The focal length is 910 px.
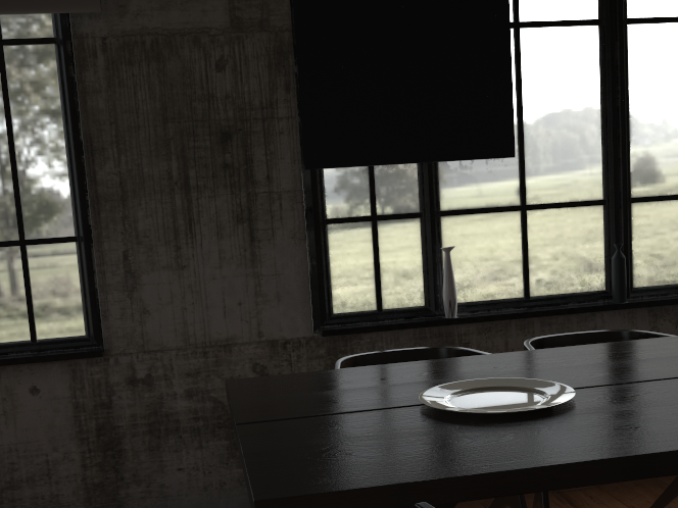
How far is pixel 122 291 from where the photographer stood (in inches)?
192

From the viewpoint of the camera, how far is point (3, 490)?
4.81 m

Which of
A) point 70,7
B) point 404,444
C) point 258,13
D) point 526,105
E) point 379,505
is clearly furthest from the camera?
point 526,105

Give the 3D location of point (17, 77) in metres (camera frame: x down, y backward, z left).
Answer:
(-0.92, -4.83, 1.68)

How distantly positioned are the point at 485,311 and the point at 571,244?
2.18 feet

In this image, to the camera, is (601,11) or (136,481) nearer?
(136,481)

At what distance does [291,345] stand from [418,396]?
1.90 m

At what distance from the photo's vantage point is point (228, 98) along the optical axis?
4.91m

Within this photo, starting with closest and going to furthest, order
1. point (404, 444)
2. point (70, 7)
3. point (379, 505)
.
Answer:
point (379, 505) → point (404, 444) → point (70, 7)

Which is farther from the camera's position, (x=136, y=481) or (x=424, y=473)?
(x=136, y=481)

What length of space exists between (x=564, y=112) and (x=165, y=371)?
2.72 m

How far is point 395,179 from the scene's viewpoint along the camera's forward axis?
5188 mm

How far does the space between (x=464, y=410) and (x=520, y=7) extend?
10.2ft

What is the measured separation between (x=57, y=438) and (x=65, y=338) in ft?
1.78

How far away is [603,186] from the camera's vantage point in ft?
17.7

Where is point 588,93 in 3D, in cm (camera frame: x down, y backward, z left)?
(-93, -536, -146)

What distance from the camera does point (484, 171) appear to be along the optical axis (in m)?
5.28

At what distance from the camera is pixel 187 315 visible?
16.2ft

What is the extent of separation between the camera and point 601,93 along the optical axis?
5369 mm

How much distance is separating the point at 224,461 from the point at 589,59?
3127 mm

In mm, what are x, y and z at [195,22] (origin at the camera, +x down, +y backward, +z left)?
(-1208, -4866, 752)

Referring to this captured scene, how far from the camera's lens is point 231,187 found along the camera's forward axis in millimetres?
4937

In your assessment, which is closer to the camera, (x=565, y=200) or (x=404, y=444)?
(x=404, y=444)
